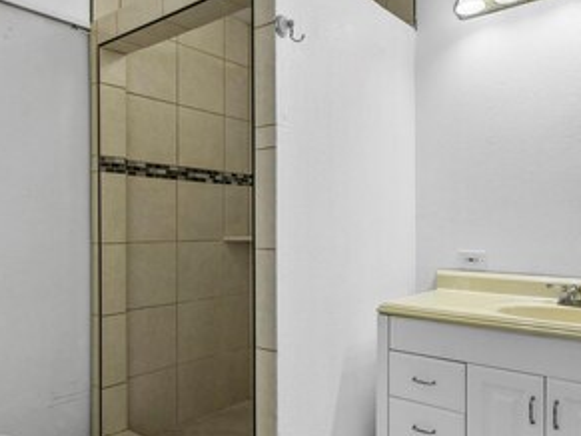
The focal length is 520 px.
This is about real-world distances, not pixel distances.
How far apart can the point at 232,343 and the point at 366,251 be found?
1303 mm

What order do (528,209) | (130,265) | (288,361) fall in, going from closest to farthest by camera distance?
1. (288,361)
2. (528,209)
3. (130,265)

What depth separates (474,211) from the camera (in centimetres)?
219

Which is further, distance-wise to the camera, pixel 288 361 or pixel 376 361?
pixel 376 361

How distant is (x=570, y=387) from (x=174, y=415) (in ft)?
6.32

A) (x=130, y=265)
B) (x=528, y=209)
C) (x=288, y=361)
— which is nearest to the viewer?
(x=288, y=361)

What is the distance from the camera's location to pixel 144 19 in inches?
83.3

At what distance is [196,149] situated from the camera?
285 cm

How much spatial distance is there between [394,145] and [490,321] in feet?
3.05

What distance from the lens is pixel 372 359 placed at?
2.10 m

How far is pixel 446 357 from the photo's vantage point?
170cm

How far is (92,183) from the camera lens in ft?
7.83

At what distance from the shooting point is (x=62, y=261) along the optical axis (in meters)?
2.29

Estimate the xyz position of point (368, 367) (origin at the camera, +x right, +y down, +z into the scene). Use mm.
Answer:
(319, 602, 2064)

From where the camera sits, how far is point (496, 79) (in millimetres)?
2139

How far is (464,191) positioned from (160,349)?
1.66 meters

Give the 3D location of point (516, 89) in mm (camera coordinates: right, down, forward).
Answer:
(927, -524, 2087)

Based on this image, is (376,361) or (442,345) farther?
(376,361)

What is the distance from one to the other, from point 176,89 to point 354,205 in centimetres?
129

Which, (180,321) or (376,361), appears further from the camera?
(180,321)

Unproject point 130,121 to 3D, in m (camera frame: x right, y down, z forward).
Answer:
(-0.76, -0.46, 2.51)

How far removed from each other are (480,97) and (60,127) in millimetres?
1811

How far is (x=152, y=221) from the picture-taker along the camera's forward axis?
2.60m
